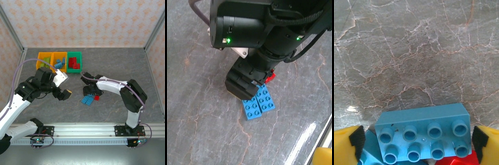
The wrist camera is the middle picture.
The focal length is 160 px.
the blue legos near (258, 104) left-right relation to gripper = right
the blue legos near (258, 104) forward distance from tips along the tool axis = 0.238 m
